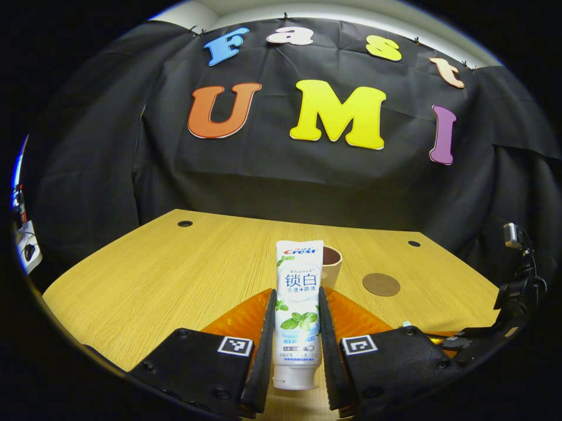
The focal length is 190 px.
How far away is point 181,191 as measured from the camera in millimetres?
658

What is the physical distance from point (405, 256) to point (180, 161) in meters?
0.839

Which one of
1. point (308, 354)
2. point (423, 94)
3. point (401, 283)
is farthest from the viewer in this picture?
point (423, 94)

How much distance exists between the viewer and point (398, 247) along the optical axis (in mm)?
480

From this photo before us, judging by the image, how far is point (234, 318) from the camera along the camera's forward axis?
0.095 meters

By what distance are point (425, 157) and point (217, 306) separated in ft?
2.674

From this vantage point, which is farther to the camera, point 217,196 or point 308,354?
point 217,196

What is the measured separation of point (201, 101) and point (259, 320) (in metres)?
0.788

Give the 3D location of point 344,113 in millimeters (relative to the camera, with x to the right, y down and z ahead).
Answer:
(211, -388, 542)

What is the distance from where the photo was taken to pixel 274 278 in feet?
1.098

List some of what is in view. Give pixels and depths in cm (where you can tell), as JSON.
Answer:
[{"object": "round brown coaster", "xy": [381, 284], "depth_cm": 31.2}, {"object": "toothpaste tube", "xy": [298, 304], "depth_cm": 11.6}, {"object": "beige cup", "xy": [331, 264]}]

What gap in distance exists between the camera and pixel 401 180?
22.81 inches

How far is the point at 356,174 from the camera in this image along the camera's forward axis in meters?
0.596

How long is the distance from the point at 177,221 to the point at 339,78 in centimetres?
80.8

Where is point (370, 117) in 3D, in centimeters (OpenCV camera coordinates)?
(30.9, -38.2, 53.2)

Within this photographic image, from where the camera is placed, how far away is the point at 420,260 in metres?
0.394

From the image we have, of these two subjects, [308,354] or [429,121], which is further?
[429,121]

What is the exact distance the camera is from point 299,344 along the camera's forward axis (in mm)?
92
